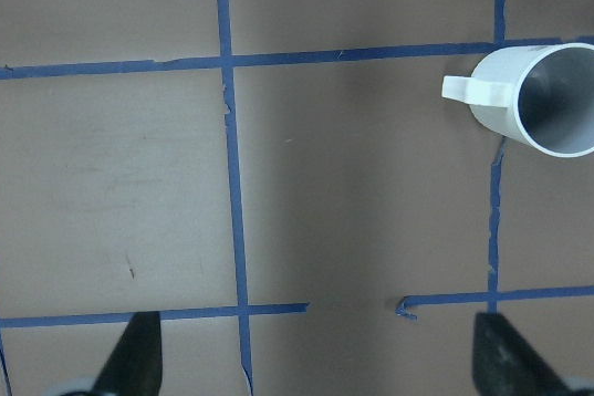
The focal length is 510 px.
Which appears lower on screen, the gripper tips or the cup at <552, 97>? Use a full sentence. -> In the frame, the gripper tips appear lower than the cup at <552, 97>.
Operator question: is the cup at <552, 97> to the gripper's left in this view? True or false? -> false
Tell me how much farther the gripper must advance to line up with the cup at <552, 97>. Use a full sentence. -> In the pointing direction, the distance still to close between the jaws and the cup at <552, 97> is 29.7 cm.
